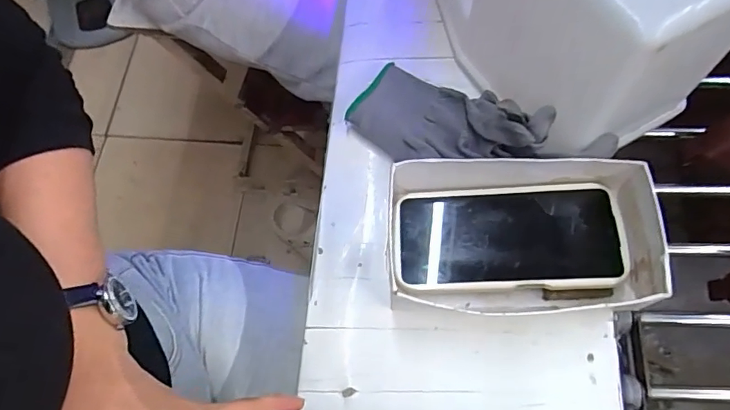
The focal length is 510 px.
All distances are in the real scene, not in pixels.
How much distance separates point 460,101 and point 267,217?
37.90 inches

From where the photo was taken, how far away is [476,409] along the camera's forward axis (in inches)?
14.21

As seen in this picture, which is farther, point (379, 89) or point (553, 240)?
point (379, 89)

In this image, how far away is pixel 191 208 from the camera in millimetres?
1355

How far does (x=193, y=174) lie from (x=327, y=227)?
104.6 centimetres

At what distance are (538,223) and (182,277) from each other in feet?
1.062

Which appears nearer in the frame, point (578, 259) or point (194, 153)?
point (578, 259)

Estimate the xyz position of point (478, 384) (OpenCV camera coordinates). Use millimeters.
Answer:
(82, 130, 367)

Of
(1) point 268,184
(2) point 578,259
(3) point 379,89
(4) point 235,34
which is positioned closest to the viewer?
(2) point 578,259

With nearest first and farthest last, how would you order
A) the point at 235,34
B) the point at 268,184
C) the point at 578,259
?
the point at 578,259 → the point at 235,34 → the point at 268,184

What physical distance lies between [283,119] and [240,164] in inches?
15.96

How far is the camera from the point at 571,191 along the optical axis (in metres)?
0.396

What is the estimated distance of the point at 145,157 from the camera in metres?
1.388

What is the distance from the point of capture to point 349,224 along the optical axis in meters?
0.417

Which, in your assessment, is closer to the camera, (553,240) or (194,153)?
(553,240)

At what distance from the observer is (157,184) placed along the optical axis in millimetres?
1378

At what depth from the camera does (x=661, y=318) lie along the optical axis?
0.416m

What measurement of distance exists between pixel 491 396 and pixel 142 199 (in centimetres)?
123.0

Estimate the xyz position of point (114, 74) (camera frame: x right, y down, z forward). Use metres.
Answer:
(-0.703, -0.366, 1.421)

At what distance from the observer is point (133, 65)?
55.31 inches

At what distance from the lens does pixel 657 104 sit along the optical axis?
1.308ft

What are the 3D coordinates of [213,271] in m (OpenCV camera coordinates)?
(-0.147, 0.065, 0.490)

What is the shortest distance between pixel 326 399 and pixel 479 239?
16.4 centimetres
